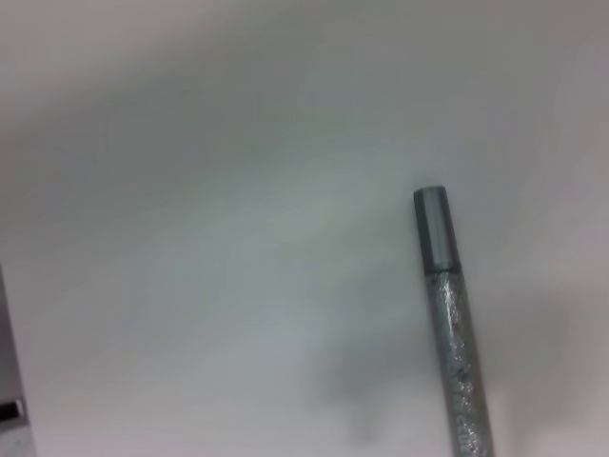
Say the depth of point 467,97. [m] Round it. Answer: 0.23m
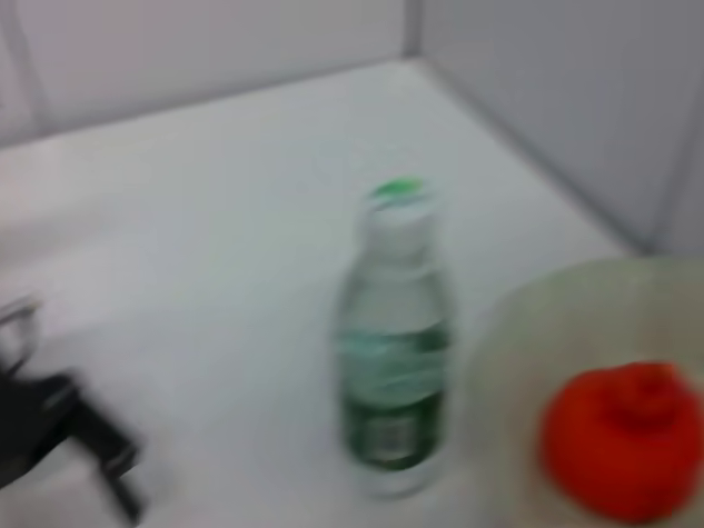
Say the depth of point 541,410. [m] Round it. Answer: 0.39m
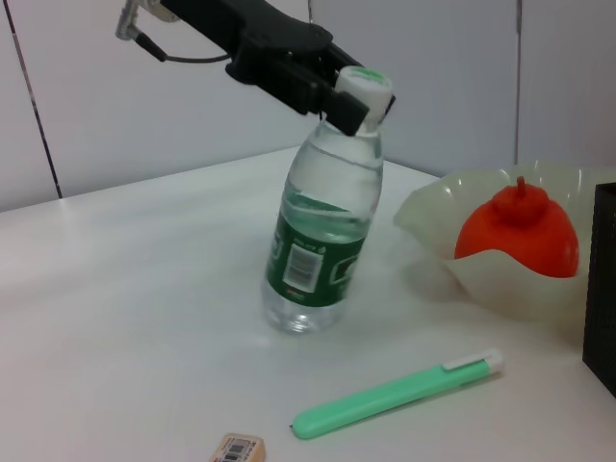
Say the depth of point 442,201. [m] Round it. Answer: 0.50m
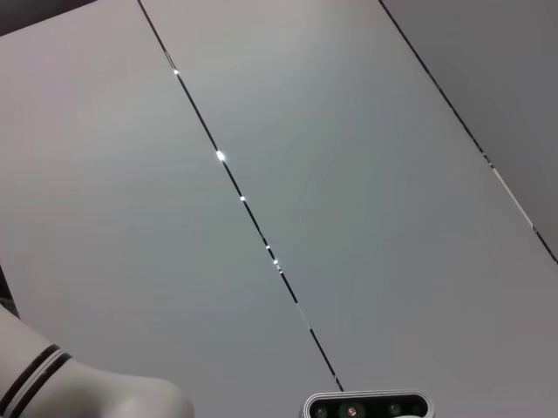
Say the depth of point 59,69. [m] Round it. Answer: 0.87m
